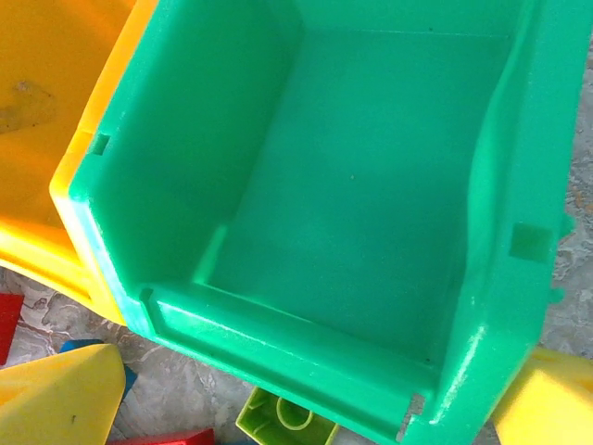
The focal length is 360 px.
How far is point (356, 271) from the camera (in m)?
0.150
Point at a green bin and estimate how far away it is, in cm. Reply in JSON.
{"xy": [500, 278], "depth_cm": 6.6}
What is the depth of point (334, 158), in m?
0.166
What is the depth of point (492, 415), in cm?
8.9
